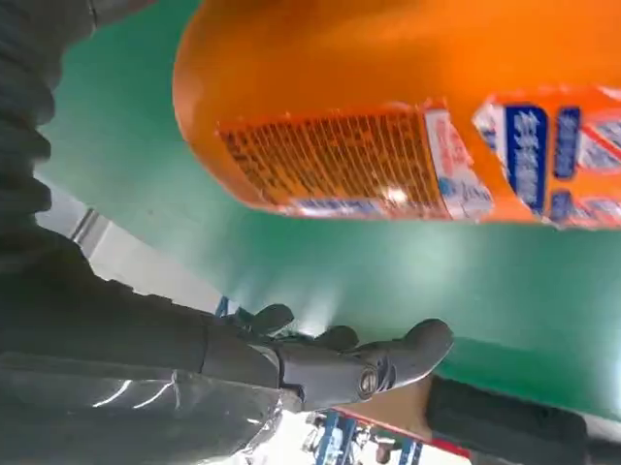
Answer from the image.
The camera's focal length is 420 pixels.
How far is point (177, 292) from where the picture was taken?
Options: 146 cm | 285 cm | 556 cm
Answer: 146 cm
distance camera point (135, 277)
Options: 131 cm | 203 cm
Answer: 131 cm
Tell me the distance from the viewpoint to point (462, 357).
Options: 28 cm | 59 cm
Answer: 59 cm
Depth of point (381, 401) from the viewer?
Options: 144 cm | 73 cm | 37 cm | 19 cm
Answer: 73 cm
